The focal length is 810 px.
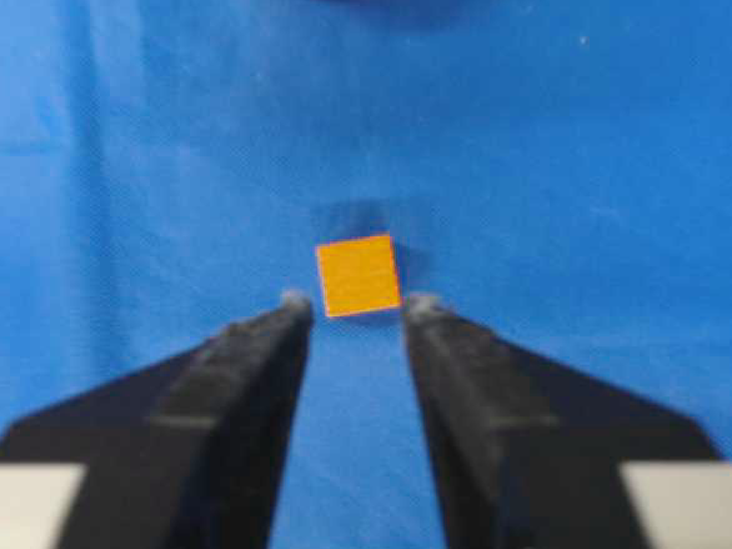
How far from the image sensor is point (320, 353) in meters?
0.132

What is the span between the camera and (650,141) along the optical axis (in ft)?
0.998

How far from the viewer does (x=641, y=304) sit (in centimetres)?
30.0

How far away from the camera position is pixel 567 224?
30.2cm

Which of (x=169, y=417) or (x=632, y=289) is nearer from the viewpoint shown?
(x=169, y=417)

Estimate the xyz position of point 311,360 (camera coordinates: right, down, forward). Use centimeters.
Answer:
(-0.8, 1.3, 12.3)

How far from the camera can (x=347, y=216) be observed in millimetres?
304

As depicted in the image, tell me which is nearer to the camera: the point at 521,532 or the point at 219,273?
the point at 521,532

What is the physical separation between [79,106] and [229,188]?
65 millimetres

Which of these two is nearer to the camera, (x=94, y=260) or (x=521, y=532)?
(x=521, y=532)

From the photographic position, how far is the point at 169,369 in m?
0.109

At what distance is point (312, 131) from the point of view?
30.7 cm

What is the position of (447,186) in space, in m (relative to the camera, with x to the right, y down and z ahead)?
(0.031, -0.033, 0.304)

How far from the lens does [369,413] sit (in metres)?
0.299

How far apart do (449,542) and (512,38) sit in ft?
0.758

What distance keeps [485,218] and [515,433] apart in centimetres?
22.1

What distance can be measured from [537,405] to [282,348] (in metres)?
0.044

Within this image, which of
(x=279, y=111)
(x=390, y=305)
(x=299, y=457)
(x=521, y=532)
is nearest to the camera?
(x=521, y=532)

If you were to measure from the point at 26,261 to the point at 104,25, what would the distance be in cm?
9.5

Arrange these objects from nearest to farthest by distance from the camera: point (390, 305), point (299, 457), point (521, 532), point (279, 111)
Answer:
point (521, 532)
point (299, 457)
point (390, 305)
point (279, 111)

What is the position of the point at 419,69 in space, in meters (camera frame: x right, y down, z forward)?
(0.020, -0.077, 0.308)

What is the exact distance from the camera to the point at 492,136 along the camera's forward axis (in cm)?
30.5

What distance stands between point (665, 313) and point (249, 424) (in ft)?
0.791
